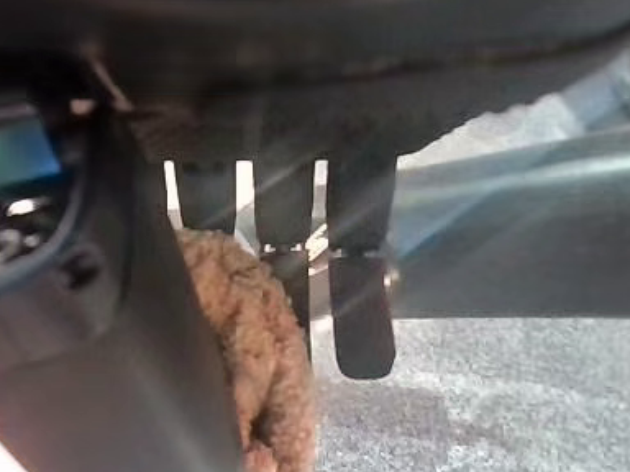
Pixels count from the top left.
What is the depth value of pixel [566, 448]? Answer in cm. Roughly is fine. 45
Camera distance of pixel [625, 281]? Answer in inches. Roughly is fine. 7
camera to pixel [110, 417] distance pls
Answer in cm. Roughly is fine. 6
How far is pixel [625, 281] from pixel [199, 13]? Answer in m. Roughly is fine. 0.18
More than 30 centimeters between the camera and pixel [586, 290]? No.
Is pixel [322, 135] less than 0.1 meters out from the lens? Yes.
